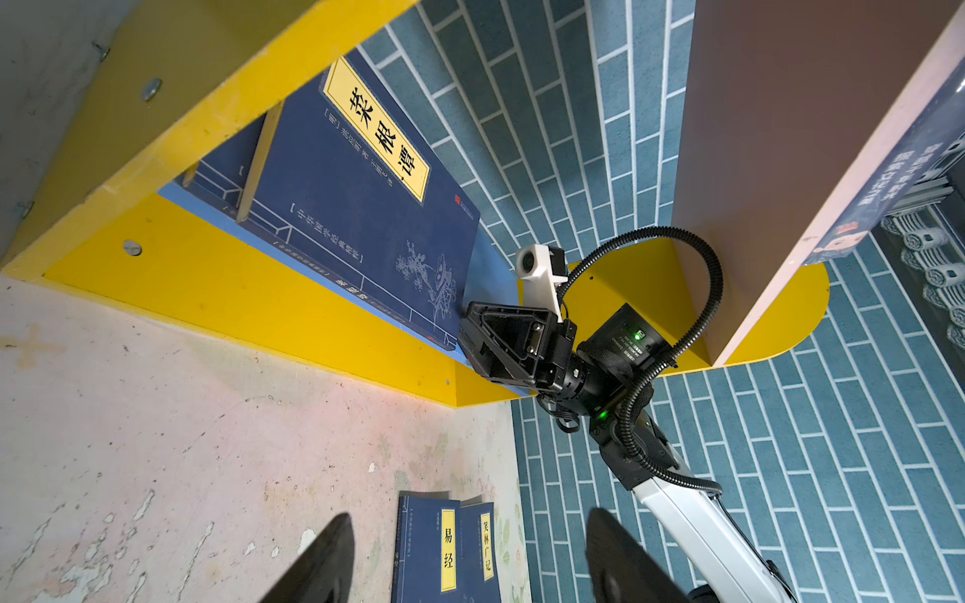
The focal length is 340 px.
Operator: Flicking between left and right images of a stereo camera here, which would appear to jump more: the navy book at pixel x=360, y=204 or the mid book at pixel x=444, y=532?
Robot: the navy book
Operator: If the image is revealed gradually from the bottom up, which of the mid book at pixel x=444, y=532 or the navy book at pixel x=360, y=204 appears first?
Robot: the mid book
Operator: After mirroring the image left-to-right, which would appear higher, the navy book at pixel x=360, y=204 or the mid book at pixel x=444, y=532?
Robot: the navy book
